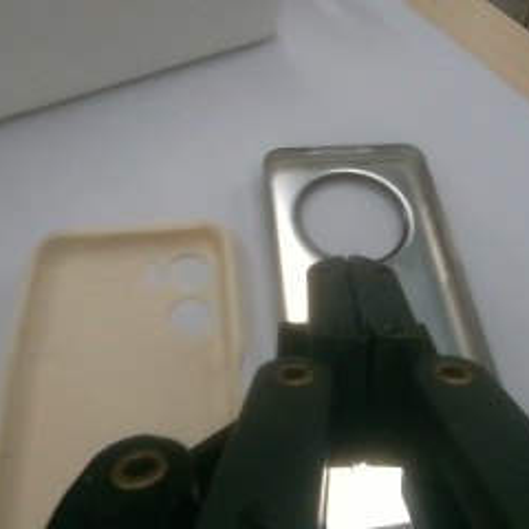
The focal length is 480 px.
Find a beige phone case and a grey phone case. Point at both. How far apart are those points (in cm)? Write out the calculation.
Beige phone case: at (115, 355), depth ≈ 18.1 cm
Grey phone case: at (362, 234), depth ≈ 22.4 cm
Gap across the image ≈ 11.0 cm
Depth gap = 22.4 - 18.1 = 4.3 cm
Distance = √(gap across the image² + depth gap²) = √(11.0² + 4.3²) = 11.8 cm
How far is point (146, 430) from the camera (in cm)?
16.8
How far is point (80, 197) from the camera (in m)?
0.220
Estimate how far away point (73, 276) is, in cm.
19.7
